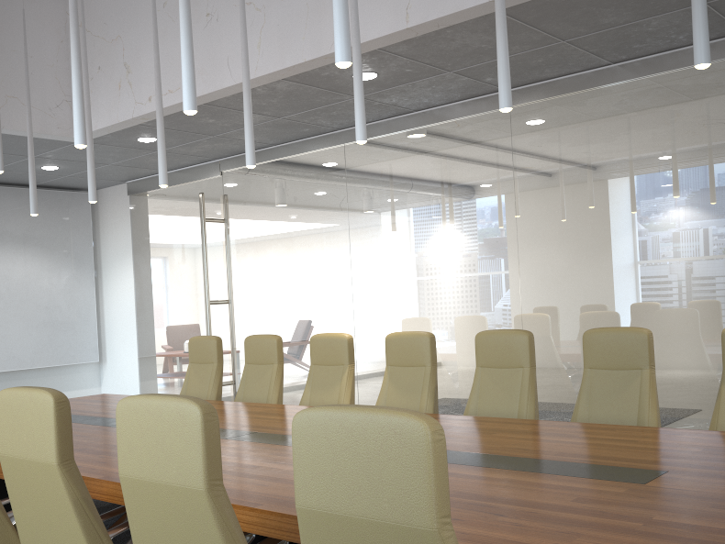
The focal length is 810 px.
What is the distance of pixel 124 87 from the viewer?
25.3ft

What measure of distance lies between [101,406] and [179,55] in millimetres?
3119

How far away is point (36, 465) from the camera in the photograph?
2874 millimetres

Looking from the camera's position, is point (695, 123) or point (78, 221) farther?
point (78, 221)

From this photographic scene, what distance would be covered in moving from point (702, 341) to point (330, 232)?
4015 millimetres

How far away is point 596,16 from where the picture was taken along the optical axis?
568cm

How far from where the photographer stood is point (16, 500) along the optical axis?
10.0ft

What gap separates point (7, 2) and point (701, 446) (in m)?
7.28

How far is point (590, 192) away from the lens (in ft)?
23.2

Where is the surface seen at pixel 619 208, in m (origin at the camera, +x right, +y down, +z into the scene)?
(2.14, -0.53, 6.91)

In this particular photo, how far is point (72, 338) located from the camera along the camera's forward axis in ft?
37.3

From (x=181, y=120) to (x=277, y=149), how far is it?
5.60 ft

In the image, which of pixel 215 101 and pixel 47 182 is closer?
pixel 215 101

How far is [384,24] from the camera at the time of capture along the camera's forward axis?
5722 mm

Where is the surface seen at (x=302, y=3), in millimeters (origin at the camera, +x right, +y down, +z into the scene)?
(-458, -2036, 6221)

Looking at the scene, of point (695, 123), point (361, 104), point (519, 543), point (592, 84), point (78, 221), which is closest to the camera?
point (519, 543)

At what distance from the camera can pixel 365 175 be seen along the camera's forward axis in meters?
8.64

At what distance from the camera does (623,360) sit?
5060 mm

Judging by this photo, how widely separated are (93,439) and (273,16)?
3.52 meters

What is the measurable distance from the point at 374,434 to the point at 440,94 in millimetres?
6060

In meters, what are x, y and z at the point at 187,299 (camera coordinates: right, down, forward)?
(-2.29, 0.36, 10.55)

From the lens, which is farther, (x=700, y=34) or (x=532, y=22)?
(x=532, y=22)

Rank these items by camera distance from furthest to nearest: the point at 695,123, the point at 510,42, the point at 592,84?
the point at 592,84
the point at 695,123
the point at 510,42
